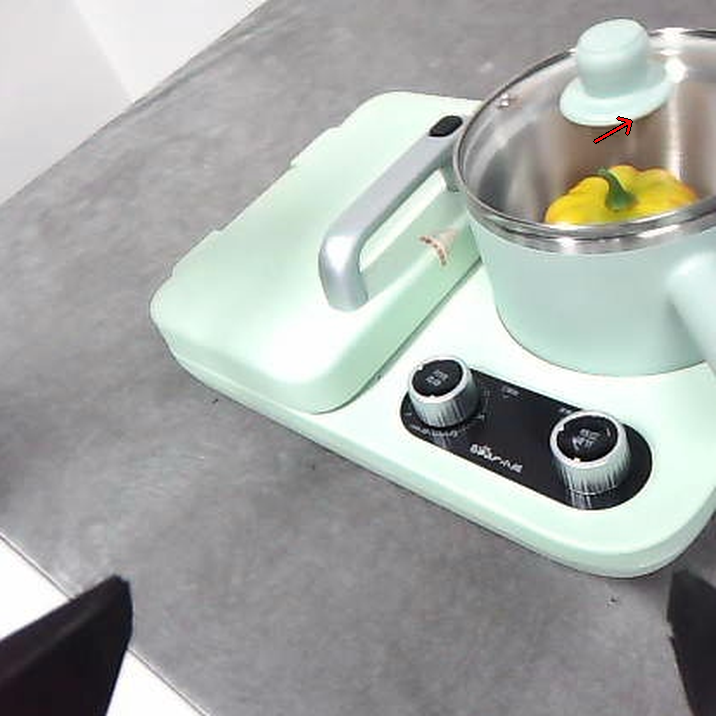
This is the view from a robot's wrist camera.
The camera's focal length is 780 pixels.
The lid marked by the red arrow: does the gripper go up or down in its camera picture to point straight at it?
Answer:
up
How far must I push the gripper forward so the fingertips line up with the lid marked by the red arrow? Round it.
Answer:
28 centimeters
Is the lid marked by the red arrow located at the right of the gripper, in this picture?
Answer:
yes
